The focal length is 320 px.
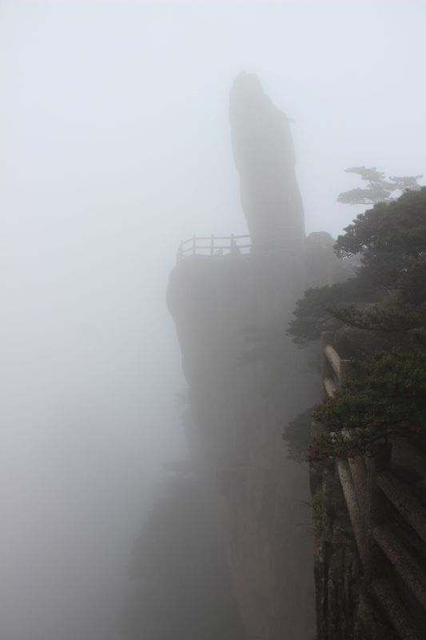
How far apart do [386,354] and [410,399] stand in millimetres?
935

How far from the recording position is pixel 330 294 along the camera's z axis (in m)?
9.91

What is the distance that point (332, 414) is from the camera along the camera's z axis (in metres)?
3.12

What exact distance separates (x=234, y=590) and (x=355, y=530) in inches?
748

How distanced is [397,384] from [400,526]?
1.61 metres

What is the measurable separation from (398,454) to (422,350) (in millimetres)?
1449

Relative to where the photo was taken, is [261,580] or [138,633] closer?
[261,580]

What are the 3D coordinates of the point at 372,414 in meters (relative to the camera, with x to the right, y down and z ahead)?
(1.48, 0.88, 2.97)

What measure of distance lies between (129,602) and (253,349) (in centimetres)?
2141

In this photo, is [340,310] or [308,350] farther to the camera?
[308,350]

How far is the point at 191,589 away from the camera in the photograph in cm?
2206

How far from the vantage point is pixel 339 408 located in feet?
10.2

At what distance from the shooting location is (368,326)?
5875 mm

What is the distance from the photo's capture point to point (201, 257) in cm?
2359

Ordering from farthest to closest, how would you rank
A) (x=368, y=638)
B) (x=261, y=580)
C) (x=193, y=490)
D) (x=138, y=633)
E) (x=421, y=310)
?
(x=193, y=490)
(x=138, y=633)
(x=261, y=580)
(x=421, y=310)
(x=368, y=638)

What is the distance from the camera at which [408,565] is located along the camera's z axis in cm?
283

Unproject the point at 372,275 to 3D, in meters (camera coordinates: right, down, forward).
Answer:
(4.85, -1.35, 9.73)

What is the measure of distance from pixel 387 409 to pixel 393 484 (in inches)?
31.3

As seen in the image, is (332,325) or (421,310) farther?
(332,325)

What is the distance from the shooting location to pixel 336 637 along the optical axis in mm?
3557

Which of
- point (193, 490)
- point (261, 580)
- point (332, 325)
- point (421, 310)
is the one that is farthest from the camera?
point (193, 490)

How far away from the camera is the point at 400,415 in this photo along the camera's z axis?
9.60 ft

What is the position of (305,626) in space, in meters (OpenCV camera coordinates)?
(4.18, 13.83, 14.40)
